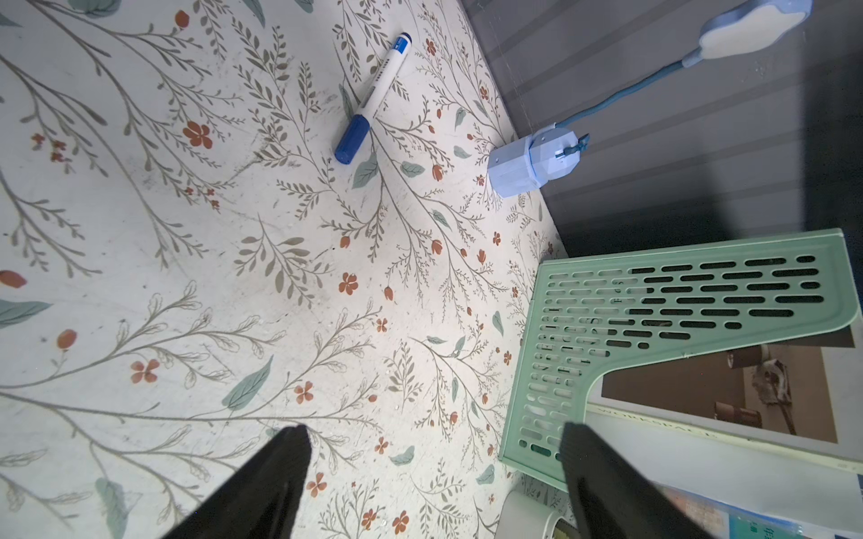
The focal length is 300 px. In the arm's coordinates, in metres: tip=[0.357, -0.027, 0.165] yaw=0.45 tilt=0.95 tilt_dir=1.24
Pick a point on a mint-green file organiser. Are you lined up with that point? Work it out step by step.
Mint-green file organiser: pixel (653, 304)
Going straight down, the gripper lands at: (275, 377)
Offset right in the picture ≈ 0.329 m
Offset up in the picture ≈ 0.048 m
Picture right, in the arm's axes = (cos(yaw), sin(yaw)) = (cos(0.45), sin(0.45)) = (0.900, 0.435)
Picture up, in the arm's axes = (-sin(yaw), cos(yaw)) = (-0.435, 0.900)
Move = offset right × picture right + offset up × picture up = 0.329 × (0.900, 0.435) + 0.048 × (-0.435, 0.900) = (0.275, 0.186) m
Goal = tip + move = (0.357, -0.027) + (0.275, 0.186) = (0.632, 0.159) m
Length of the move = √(0.275² + 0.186²) = 0.332 m
Lined up (within 0.02 m)? 0.332 ≥ 0.02, so no
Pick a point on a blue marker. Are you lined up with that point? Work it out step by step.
Blue marker: pixel (373, 98)
Going straight down, the gripper lands at: (275, 377)
Offset right in the picture ≈ 0.055 m
Offset up in the picture ≈ 0.204 m
Picture right, in the arm's axes = (cos(yaw), sin(yaw)) = (cos(0.45), sin(0.45)) = (0.900, 0.435)
Picture up, in the arm's axes = (-sin(yaw), cos(yaw)) = (-0.435, 0.900)
Move = offset right × picture right + offset up × picture up = 0.055 × (0.900, 0.435) + 0.204 × (-0.435, 0.900) = (-0.039, 0.208) m
Goal = tip + move = (0.357, -0.027) + (-0.039, 0.208) = (0.318, 0.181) m
Length of the move = √((-0.039)² + 0.208²) = 0.212 m
Lined up (within 0.02 m)? 0.212 ≥ 0.02, so no
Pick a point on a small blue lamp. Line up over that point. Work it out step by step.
Small blue lamp: pixel (531, 163)
Going straight down, the gripper lands at: (275, 377)
Offset right in the picture ≈ 0.241 m
Offset up in the picture ≈ 0.199 m
Picture right, in the arm's axes = (cos(yaw), sin(yaw)) = (cos(0.45), sin(0.45)) = (0.900, 0.435)
Picture up, in the arm's axes = (-sin(yaw), cos(yaw)) = (-0.435, 0.900)
Move = offset right × picture right + offset up × picture up = 0.241 × (0.900, 0.435) + 0.199 × (-0.435, 0.900) = (0.130, 0.284) m
Goal = tip + move = (0.357, -0.027) + (0.130, 0.284) = (0.487, 0.257) m
Length of the move = √(0.130² + 0.284²) = 0.312 m
Already lined up (within 0.02 m)? 0.312 ≥ 0.02, so no
